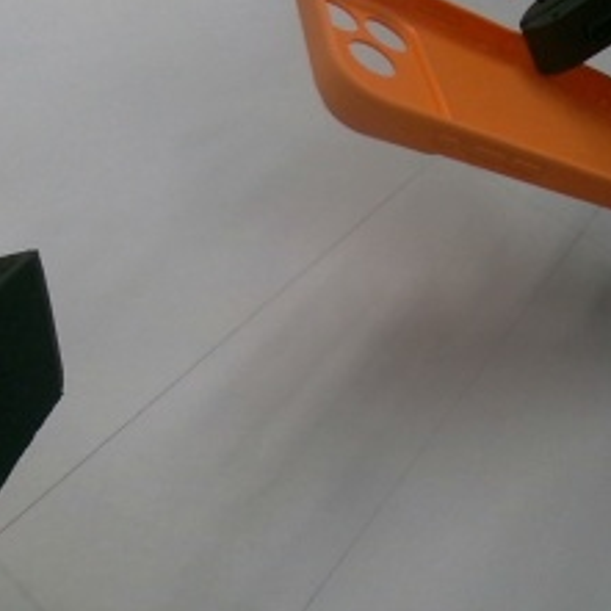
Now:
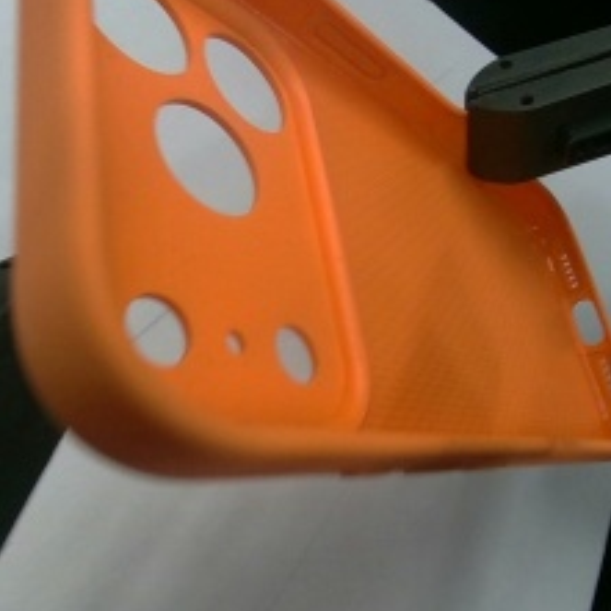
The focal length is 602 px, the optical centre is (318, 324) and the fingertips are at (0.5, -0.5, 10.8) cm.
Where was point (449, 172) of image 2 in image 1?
[519, 69]
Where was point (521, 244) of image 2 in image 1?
[586, 106]
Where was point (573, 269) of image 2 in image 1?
out of view
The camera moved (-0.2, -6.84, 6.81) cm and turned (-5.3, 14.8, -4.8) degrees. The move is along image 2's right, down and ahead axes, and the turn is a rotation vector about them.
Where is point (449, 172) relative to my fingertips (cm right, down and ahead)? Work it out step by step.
Same point in image 1: (519, 69)
Lens distortion: small
Corrected for the turn = (519, 69) rotated by (5.3, -14.8, 4.8) degrees = (384, 28)
Disparity in y = 28 - 172 = -144 px
Pixels from centre = 28 - 324 = -296 px
Depth = (focal length * move down - pixels from centre * move ahead) / disparity = (602 * (-6.84) - (-296) * 6.81) / (-144) = (-4117.68 - (-2015.76)) / (-144) = -2101.92 / (-144) = 14.6 cm
Right of the camera = (x - centre x) * depth / focal length = (449 - 318) * 14.6 / 602 = 3.2 cm
Down from the camera = (y - centre y) * depth / focal length = (172 - 324) * 14.6 / 602 = -3.7 cm
Offset = (right, down, depth) - fingertips = (3.2, -3.7, 14.6) - (0.5, -0.5, 10.8) = (2.7, -3.2, 3.8) cm
Would closing now pinch that exact spot? no
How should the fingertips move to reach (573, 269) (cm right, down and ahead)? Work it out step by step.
Same point in image 1: out of view, so can't triangulate
Depth ~ 16.6 cm
Right of the camera = (x - centre x) * depth / focal length = (573 - 318) * 16.6 / 602 = 7.0 cm
Down from the camera = (y - centre y) * depth / focal length = (269 - 324) * 16.6 / 602 = -1.5 cm
Offset = (right, down, depth) - fingertips = (7.0, -1.5, 16.6) - (0.5, -0.5, 10.8) = (6.5, -1.0, 5.8) cm
Would closing now pinch that exact spot? no
